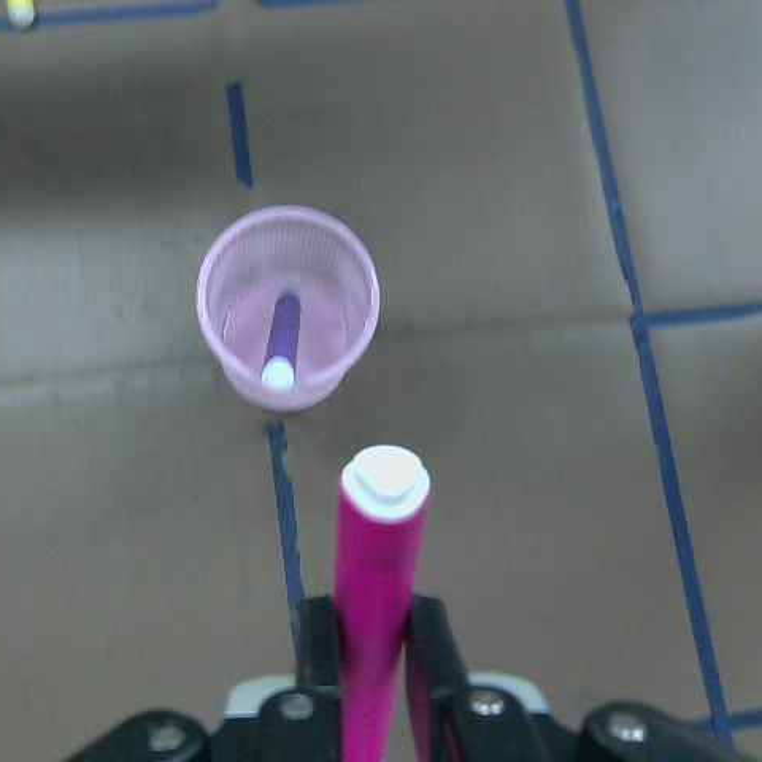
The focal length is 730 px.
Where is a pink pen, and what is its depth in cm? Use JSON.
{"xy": [384, 483], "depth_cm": 12.4}
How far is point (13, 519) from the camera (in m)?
0.428
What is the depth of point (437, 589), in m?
0.435
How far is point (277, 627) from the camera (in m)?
0.426
